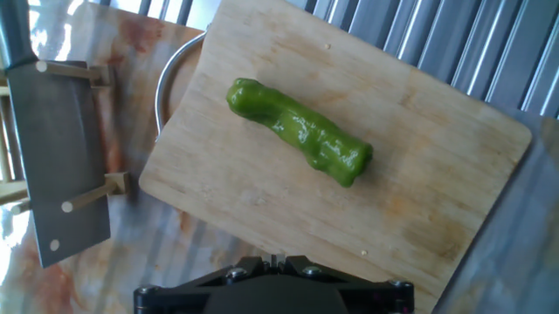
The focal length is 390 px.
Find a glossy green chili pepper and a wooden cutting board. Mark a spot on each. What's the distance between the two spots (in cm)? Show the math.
Glossy green chili pepper: pixel (338, 153), depth ≈ 35.2 cm
Wooden cutting board: pixel (389, 228), depth ≈ 40.8 cm
Gap in the image plane ≈ 9.7 cm
Depth gap = 40.8 − 35.2 = 5.6 cm
Distance = √(gap in the image plane² + depth gap²) = √(9.7² + 5.6²) = 11.2 cm
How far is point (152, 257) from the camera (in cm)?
43.3
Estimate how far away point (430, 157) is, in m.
0.397
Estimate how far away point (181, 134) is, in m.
0.400
